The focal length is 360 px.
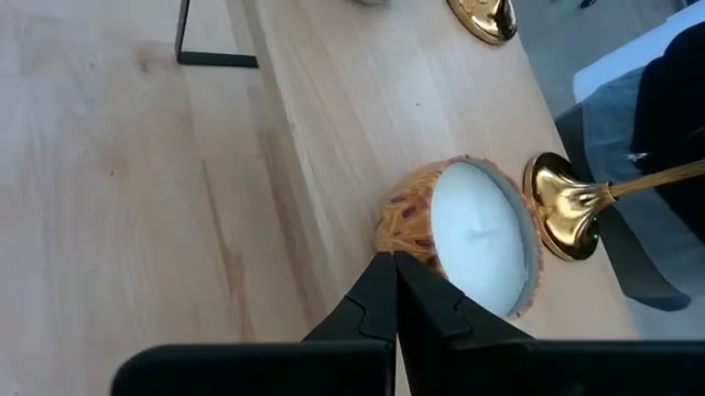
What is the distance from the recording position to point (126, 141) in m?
0.24

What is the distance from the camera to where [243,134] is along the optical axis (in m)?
0.28

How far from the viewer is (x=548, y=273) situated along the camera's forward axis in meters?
0.19

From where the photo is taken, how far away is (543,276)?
18.9 centimetres

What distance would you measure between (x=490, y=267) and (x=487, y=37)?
164mm

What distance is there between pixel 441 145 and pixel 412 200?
69mm

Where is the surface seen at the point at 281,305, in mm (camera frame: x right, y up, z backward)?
(-54, -77, -263)

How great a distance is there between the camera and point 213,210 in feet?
0.84

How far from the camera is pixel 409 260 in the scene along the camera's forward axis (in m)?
0.10

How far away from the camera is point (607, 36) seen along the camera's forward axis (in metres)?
2.63

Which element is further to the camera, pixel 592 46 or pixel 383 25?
pixel 592 46

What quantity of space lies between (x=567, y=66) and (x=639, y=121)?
2030 mm

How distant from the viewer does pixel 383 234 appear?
0.404 feet

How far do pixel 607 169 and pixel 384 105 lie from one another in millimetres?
622

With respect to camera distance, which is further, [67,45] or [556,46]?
[556,46]

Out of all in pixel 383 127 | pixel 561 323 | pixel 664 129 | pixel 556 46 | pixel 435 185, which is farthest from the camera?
pixel 556 46

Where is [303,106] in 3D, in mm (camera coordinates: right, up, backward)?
(-20, 38, -141)

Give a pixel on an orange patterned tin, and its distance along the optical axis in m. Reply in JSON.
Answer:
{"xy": [468, 238], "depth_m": 0.122}
